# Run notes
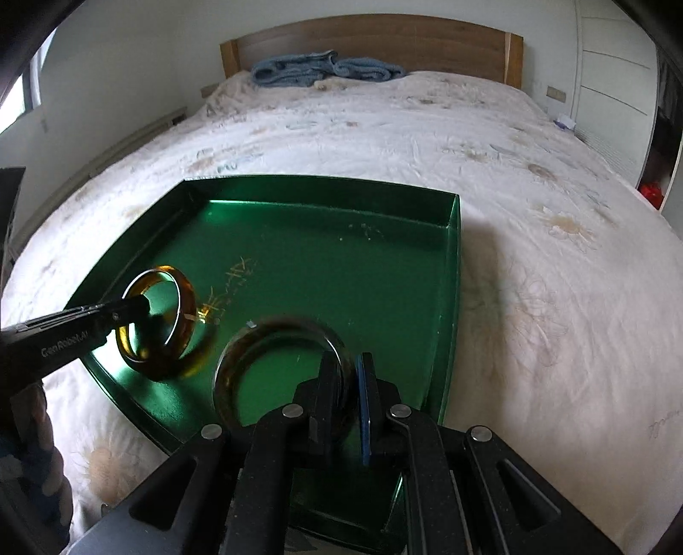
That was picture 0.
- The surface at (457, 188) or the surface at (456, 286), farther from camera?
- The surface at (457, 188).
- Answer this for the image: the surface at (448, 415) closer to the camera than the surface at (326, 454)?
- No.
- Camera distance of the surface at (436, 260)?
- 18.2 cm.
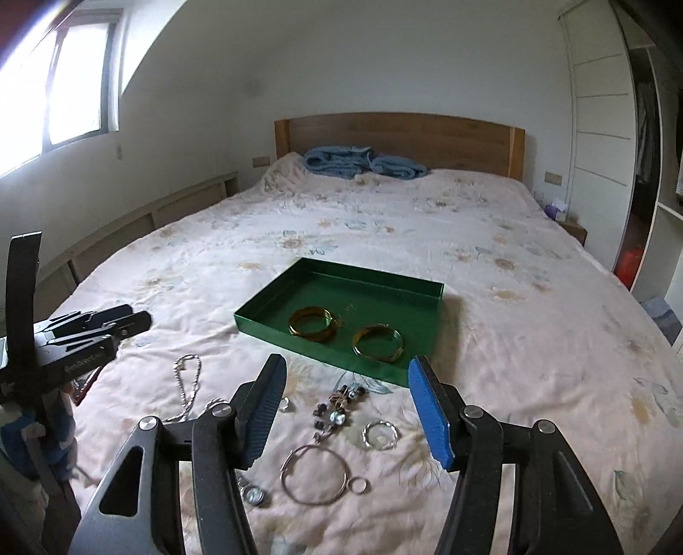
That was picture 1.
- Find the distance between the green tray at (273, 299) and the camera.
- 48.2 cm.
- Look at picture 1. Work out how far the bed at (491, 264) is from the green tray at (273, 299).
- 50.8 cm.
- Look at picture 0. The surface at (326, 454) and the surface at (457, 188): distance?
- 26.5 cm.
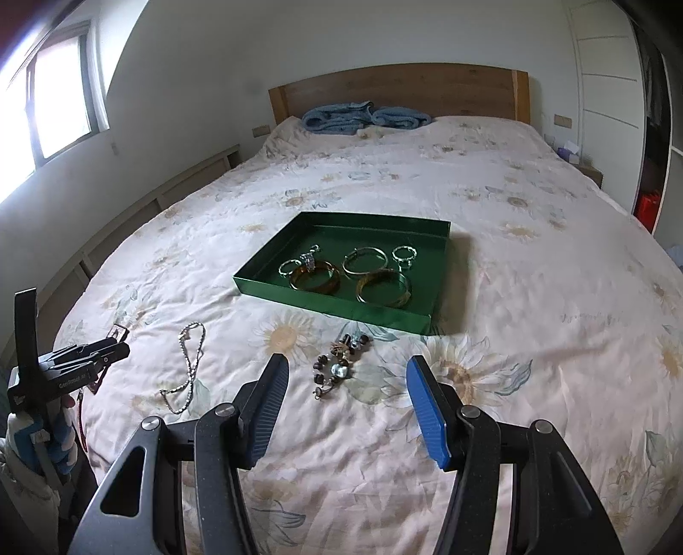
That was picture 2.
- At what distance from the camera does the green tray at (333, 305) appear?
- 32.4 cm.
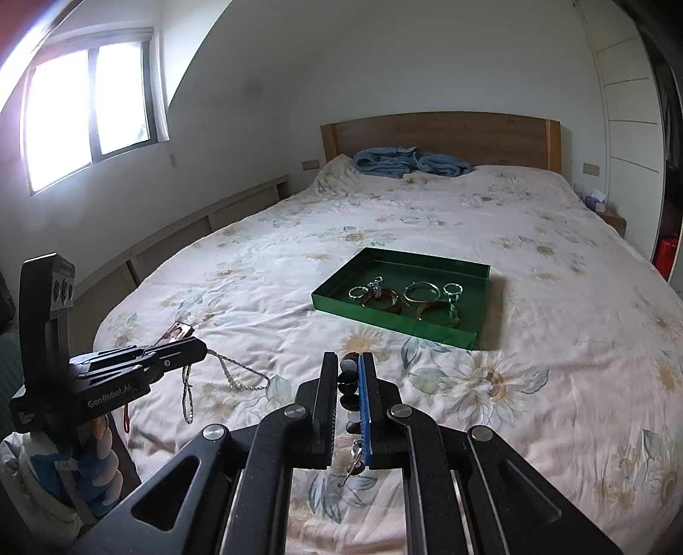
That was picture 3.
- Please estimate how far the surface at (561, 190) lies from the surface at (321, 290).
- 146.4 cm.
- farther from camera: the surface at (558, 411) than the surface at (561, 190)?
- No.
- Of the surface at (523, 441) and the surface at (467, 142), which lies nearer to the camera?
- The surface at (523, 441).
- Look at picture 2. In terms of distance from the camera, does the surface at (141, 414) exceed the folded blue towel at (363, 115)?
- No.
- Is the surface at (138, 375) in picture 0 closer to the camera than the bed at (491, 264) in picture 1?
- Yes.
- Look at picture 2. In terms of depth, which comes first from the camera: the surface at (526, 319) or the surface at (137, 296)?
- The surface at (526, 319).
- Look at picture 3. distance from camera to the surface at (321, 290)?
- 51.4 cm.
